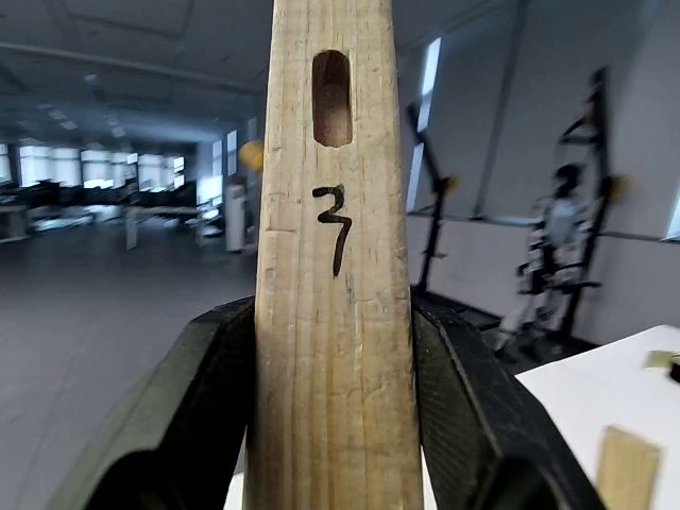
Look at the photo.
Point (349, 372) is at a depth of 3in.
As for point (438, 338) and point (334, 94), the farther away is point (334, 94).
In the real scene, point (435, 318) and point (349, 372) are separated by 1in, point to point.
Looking through the camera, point (374, 265) is about 3in away.
